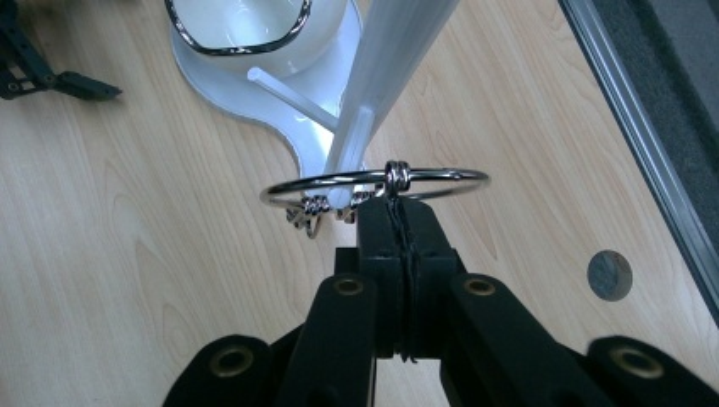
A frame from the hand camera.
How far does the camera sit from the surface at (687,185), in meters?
1.062m

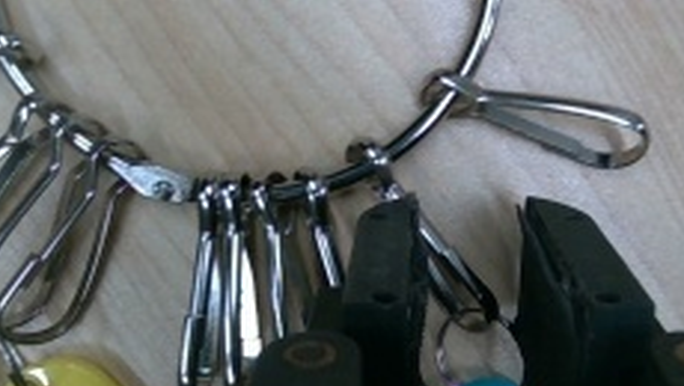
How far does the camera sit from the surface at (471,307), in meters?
0.114m

